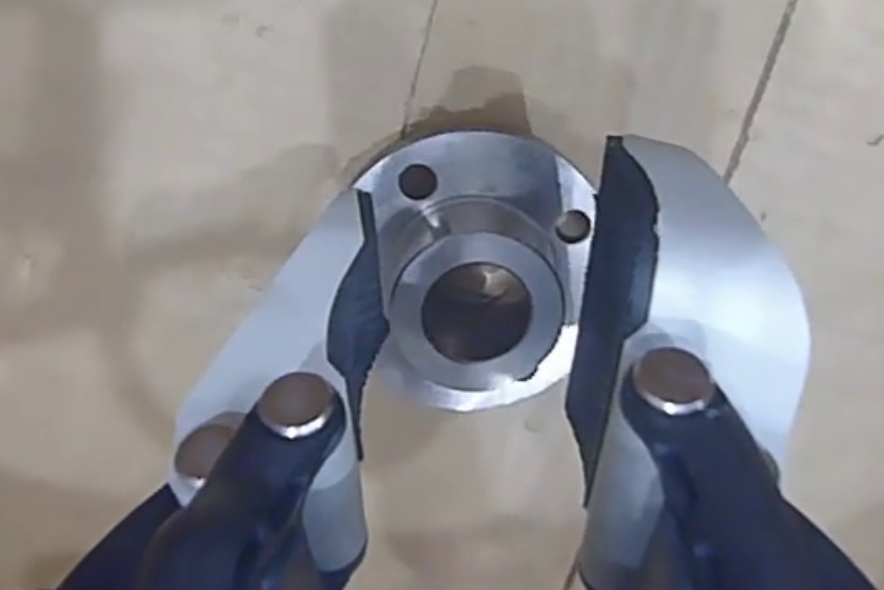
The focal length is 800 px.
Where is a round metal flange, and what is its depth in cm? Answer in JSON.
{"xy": [474, 332], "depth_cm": 12.7}
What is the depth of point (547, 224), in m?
0.130
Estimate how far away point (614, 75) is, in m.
0.144
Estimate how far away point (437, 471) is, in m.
0.167
